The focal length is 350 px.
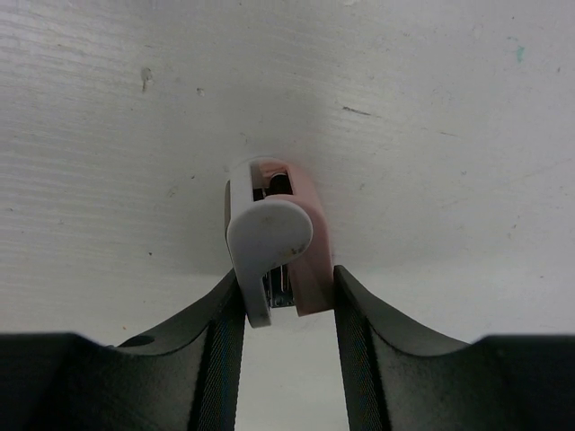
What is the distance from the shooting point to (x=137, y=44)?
93mm

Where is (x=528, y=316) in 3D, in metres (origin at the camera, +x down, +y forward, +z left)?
(0.056, 0.205, -0.137)

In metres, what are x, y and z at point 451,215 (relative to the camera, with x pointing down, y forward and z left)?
(-0.002, 0.146, -0.065)

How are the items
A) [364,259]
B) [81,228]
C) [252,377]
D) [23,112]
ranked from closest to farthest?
[23,112]
[81,228]
[364,259]
[252,377]

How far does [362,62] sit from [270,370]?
0.171m

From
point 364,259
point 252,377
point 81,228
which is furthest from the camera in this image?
point 252,377

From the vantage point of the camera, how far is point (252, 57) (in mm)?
98

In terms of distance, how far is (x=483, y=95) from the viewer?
11.4 centimetres

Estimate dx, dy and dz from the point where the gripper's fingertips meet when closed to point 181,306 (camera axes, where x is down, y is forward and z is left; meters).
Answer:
(0.021, 0.011, 0.050)

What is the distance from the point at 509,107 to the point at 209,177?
10.4cm

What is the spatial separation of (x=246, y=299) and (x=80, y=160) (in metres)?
0.069

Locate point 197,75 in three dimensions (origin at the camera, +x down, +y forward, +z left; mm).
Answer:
(-41, 99, 28)

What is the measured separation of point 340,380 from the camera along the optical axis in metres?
0.224

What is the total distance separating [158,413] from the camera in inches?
2.17

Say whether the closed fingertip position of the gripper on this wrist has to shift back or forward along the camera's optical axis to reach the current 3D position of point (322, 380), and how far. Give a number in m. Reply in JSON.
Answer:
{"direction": "forward", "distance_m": 0.071}

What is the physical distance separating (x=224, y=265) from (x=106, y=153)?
6.2 cm

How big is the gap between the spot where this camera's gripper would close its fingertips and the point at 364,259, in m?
0.033

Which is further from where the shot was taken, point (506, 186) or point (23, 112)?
point (506, 186)

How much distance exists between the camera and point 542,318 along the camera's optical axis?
20.8 centimetres

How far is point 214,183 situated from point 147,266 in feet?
0.160

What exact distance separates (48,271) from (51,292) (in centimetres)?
1.2

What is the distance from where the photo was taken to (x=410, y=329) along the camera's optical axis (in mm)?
81

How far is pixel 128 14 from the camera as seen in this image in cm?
8.8

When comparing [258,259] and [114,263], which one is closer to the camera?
[258,259]

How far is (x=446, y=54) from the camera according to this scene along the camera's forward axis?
0.104m

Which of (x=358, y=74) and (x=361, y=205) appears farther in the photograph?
(x=361, y=205)

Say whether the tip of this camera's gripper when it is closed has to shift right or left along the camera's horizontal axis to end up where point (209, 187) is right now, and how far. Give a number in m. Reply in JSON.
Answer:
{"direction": "left", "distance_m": 0.028}
